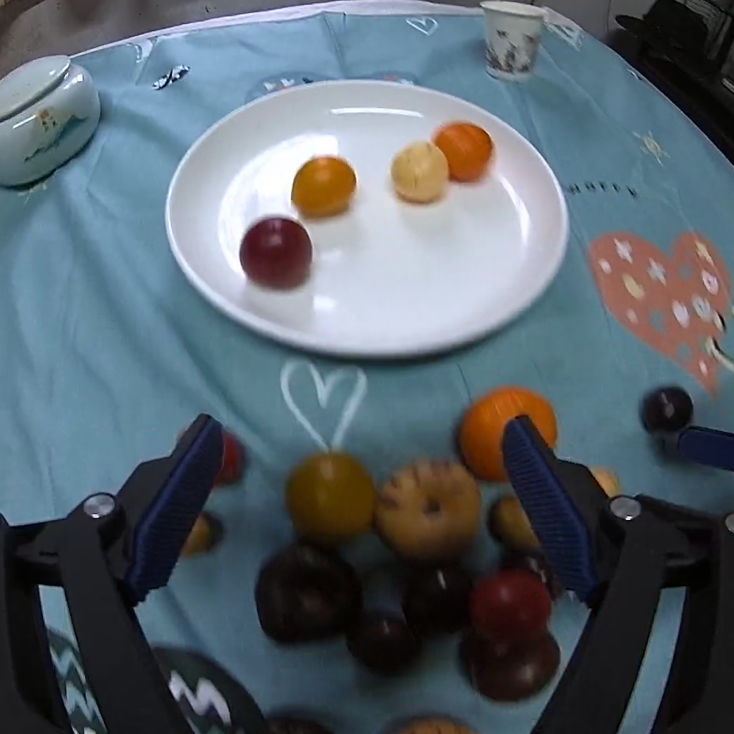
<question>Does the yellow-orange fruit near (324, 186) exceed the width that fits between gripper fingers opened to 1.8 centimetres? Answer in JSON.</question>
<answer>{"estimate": true}</answer>
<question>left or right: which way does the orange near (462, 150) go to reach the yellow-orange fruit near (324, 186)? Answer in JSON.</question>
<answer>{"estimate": "left"}</answer>
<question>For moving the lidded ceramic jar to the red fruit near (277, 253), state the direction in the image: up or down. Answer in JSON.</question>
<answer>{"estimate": "down"}</answer>
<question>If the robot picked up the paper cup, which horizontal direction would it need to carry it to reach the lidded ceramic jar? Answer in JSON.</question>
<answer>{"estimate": "left"}</answer>
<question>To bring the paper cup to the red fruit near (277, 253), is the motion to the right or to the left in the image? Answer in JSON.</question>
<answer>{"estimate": "left"}</answer>
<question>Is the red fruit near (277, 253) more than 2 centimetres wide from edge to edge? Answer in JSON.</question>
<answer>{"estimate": true}</answer>
